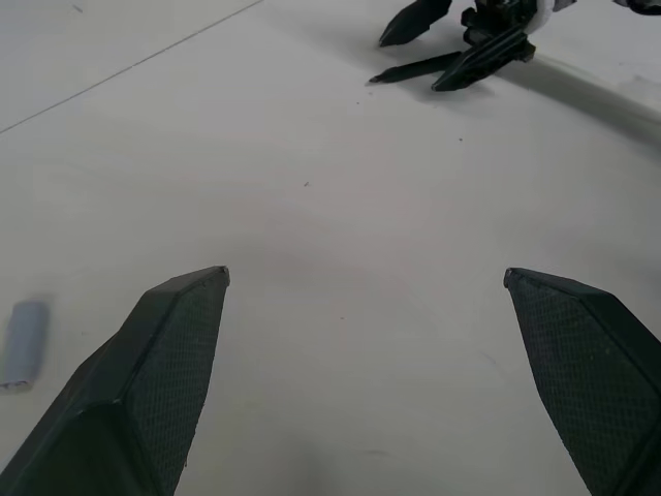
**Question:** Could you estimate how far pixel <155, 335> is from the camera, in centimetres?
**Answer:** Maybe 6.4 centimetres.

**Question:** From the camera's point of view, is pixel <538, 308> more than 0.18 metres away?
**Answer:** Nope.

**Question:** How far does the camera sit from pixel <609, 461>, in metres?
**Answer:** I'd say 0.065 metres.

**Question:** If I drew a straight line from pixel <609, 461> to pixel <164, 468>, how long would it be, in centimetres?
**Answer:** Looks like 7.2 centimetres.

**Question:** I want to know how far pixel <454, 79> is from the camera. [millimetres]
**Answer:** I'd say 295 millimetres.

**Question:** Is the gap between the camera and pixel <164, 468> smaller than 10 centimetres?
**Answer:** Yep.

